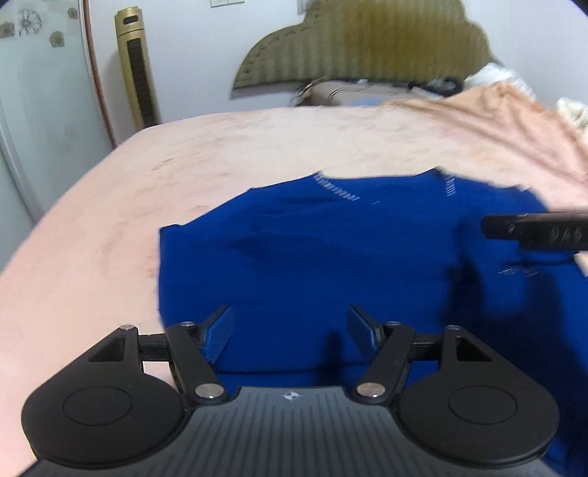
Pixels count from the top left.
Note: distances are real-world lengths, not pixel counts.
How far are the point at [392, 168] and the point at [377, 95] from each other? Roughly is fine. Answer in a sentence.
The straight-line distance between the point at [392, 168] and the point at [377, 95] is 80 cm.
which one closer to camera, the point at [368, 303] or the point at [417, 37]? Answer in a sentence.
Looking at the point at [368, 303] and the point at [417, 37], what sits nearer the lens is the point at [368, 303].
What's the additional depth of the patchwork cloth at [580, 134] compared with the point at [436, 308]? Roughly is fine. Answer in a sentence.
I'd need a view that shows the patchwork cloth, and this one doesn't.
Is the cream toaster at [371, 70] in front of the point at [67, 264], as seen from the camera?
This image doesn't seem to have a cream toaster in it.
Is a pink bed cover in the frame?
yes
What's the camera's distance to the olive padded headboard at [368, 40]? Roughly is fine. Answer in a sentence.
The olive padded headboard at [368, 40] lies at roughly 113 cm from the camera.
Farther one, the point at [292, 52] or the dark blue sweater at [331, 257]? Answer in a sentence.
Between the point at [292, 52] and the dark blue sweater at [331, 257], the object deeper in the scene is the point at [292, 52].
